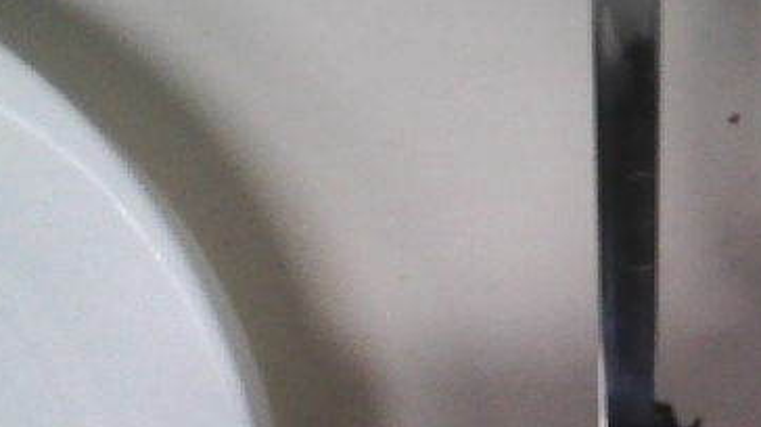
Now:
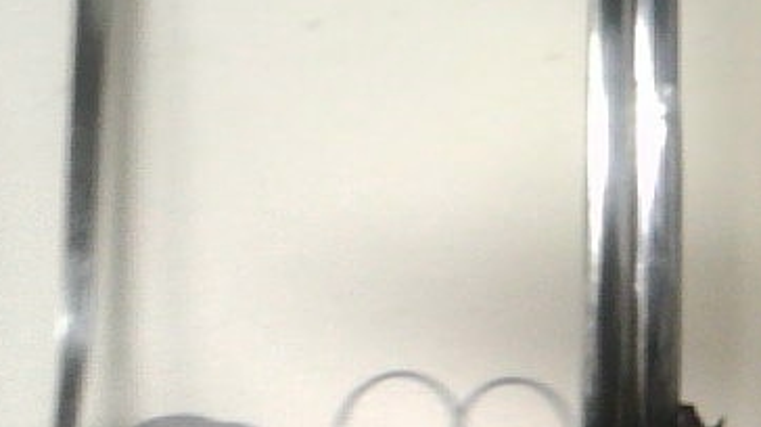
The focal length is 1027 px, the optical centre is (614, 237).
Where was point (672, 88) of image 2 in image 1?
moved
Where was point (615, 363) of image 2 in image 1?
moved
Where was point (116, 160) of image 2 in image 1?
[672, 385]
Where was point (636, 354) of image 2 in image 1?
moved
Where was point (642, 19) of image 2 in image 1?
moved
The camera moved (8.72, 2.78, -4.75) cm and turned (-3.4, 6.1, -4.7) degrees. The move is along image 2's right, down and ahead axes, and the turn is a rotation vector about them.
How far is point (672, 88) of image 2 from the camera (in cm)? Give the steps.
Same point in image 1: it moved, so can't triangulate
Depth by eye ≈ 11.4 cm
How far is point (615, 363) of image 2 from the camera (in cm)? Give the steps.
Same point in image 1: it moved, so can't triangulate
Depth by eye ≈ 11.5 cm
